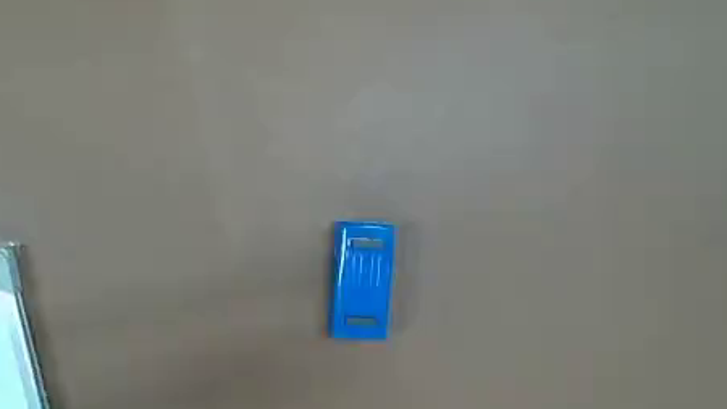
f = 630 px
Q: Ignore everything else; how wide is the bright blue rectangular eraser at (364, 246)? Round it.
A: about 5 centimetres
